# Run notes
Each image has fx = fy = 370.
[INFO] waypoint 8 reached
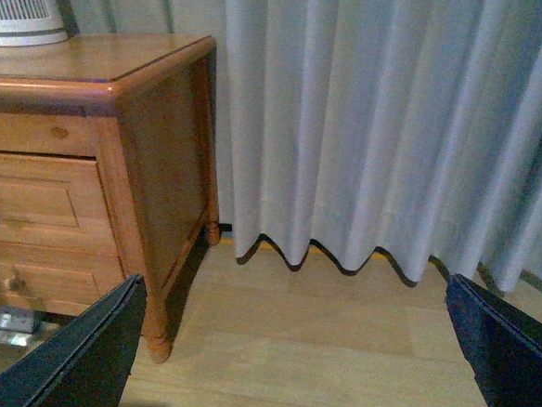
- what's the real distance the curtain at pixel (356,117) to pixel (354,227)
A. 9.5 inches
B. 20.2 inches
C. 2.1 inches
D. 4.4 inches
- A. 9.5 inches
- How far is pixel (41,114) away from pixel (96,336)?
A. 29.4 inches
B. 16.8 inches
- B. 16.8 inches
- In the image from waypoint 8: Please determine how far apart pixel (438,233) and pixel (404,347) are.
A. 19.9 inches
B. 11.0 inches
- B. 11.0 inches
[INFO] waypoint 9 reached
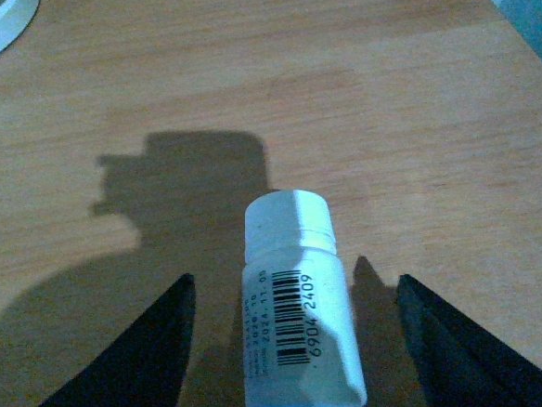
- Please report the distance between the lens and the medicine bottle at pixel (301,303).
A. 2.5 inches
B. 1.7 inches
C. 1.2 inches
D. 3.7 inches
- D. 3.7 inches
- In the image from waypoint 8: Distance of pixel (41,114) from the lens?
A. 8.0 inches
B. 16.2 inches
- B. 16.2 inches
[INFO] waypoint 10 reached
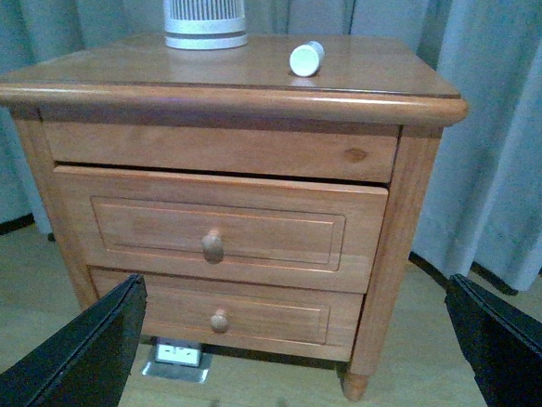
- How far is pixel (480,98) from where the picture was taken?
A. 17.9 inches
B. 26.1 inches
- B. 26.1 inches
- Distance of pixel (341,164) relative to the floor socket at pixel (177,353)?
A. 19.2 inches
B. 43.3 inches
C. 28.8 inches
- A. 19.2 inches
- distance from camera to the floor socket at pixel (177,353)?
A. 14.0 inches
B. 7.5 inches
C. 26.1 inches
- C. 26.1 inches
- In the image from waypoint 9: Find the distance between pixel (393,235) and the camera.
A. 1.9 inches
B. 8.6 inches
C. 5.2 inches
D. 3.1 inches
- C. 5.2 inches
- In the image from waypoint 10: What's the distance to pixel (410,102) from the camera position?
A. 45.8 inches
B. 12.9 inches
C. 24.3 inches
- B. 12.9 inches
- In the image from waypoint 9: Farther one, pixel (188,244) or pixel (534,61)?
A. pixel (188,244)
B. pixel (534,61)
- B. pixel (534,61)
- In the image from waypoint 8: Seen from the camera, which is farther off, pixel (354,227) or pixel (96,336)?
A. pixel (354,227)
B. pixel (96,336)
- A. pixel (354,227)
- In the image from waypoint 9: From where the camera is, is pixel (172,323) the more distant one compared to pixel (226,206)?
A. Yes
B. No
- B. No
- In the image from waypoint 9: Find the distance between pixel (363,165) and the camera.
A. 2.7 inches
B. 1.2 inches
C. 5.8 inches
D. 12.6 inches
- C. 5.8 inches
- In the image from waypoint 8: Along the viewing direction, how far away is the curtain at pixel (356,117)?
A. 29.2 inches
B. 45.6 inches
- A. 29.2 inches
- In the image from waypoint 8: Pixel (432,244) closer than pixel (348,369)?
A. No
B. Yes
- A. No
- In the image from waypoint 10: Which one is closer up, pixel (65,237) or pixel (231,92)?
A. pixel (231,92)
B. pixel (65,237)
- A. pixel (231,92)
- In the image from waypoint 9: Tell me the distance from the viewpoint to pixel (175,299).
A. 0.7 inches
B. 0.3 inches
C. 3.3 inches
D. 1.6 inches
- C. 3.3 inches
